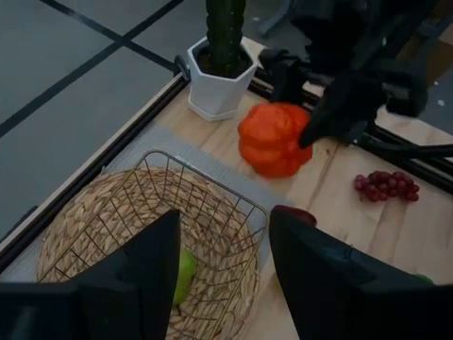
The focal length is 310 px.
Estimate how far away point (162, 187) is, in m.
0.601
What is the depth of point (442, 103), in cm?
218.1
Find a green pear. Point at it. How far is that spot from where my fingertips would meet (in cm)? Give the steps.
Where the fingertips would meet: at (229, 226), depth ≈ 11.0 cm
Green pear: at (187, 265), depth ≈ 47.8 cm
Ahead = object depth − fingertip depth = 47.8 − 11.0 = 36.8 cm
Right of the fingertips ≈ -3.2 cm
Down from the fingertips ≈ 12.6 cm
Straight-line distance = √(ahead² + right² + down²) = √(36.8² + (-3.2)² + 12.6²) = 39.0 cm
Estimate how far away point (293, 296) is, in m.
0.087
